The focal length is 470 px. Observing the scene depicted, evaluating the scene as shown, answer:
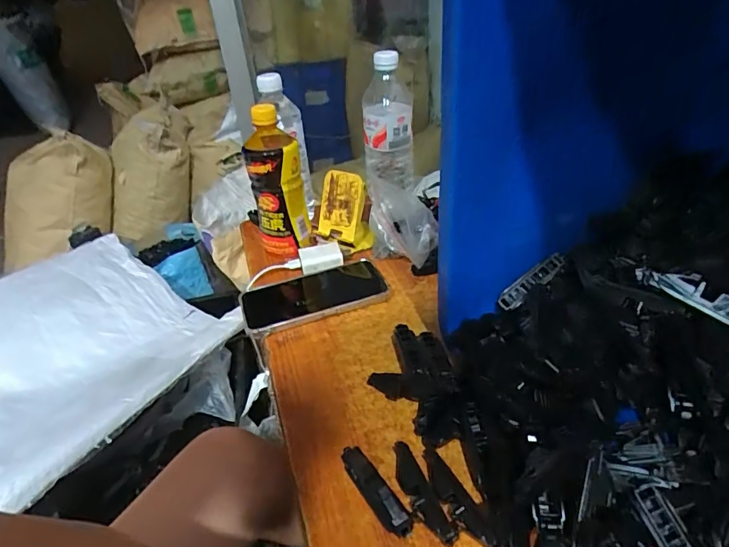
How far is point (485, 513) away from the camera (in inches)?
12.90

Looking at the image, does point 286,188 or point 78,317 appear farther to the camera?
point 78,317

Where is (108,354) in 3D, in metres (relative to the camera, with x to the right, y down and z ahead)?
(-0.454, 0.144, 0.825)

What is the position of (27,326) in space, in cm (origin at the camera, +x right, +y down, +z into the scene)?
(-56.8, 8.9, 78.5)

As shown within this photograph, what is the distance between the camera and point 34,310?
2.705 feet

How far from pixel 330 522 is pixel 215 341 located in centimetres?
51.3

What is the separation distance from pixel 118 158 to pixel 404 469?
4.297 feet

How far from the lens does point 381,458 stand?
14.67 inches

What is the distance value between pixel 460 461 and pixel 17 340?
0.762 metres

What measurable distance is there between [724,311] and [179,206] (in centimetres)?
138.7

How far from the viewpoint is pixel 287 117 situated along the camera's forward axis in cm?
62.6

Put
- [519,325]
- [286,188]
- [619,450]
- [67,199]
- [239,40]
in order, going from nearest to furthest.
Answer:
[619,450]
[519,325]
[286,188]
[239,40]
[67,199]

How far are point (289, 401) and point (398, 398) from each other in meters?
0.098

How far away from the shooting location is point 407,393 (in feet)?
1.352

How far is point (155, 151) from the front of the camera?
128.8 centimetres

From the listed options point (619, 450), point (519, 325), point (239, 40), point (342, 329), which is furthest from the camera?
point (239, 40)

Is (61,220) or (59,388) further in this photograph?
(61,220)

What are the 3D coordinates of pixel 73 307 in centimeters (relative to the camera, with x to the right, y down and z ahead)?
(-53.6, 6.2, 85.5)

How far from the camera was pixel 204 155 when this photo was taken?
137.6cm

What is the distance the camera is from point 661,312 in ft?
1.138

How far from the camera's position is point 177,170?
53.94 inches

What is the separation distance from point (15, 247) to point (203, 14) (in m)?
0.985

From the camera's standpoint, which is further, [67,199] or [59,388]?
[67,199]
